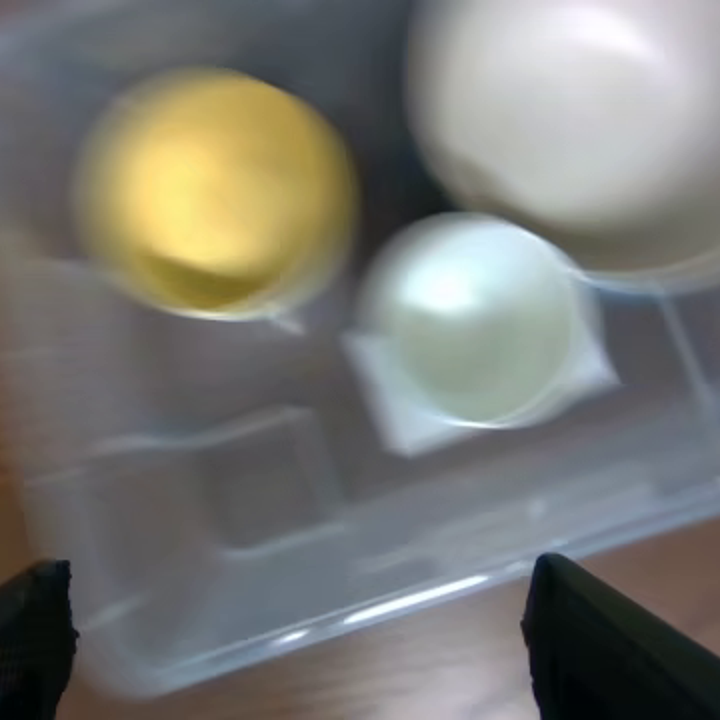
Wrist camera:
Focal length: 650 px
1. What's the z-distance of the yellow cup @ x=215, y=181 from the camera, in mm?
363
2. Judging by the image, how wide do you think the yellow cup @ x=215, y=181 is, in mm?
124
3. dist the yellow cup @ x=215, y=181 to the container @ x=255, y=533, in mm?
202
